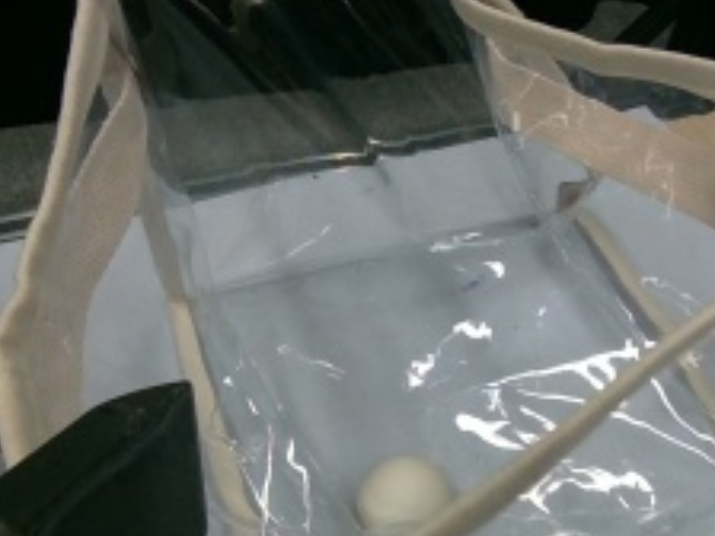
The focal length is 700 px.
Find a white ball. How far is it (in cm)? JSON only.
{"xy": [406, 489], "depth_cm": 31.2}
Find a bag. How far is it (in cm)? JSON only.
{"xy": [509, 234], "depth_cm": 41.6}
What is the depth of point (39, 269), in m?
0.158
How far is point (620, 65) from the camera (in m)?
0.217
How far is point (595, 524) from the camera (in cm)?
32.6
